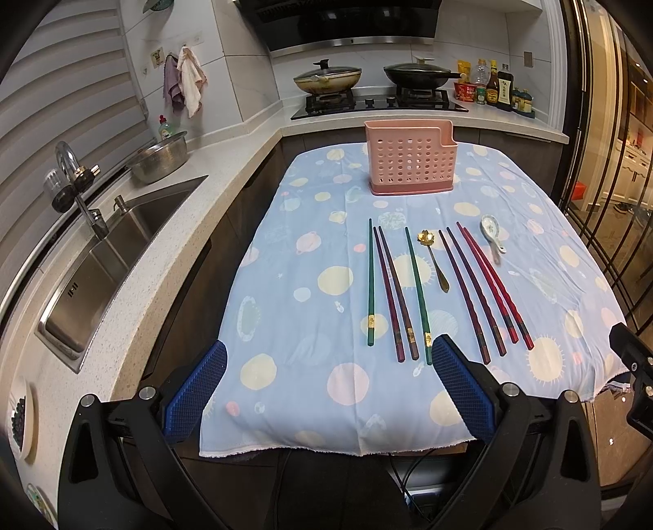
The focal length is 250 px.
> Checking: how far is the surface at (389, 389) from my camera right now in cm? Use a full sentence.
From the look of it, the surface at (389, 389) is 23.8 cm from the camera.
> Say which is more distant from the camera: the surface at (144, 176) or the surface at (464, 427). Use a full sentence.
Comparing the surface at (144, 176) with the surface at (464, 427), the object at greater depth is the surface at (144, 176).
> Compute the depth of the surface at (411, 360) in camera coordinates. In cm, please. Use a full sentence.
Along the camera's viewing axis, the surface at (411, 360) is 25.7 cm out.
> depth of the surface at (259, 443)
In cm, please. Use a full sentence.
From the look of it, the surface at (259, 443) is 24.4 cm from the camera.
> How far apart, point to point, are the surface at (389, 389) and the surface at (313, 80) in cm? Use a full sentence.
distance from the surface at (389, 389) to the surface at (313, 80) is roughly 111.8 cm
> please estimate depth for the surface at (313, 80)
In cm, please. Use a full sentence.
In this image, the depth of the surface at (313, 80) is roughly 86.3 cm.
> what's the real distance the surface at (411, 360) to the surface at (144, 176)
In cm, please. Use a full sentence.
A string stretched from the surface at (411, 360) to the surface at (144, 176) would measure 98.0 cm.
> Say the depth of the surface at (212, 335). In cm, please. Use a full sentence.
From where the picture was taken, the surface at (212, 335) is about 46.3 cm away.
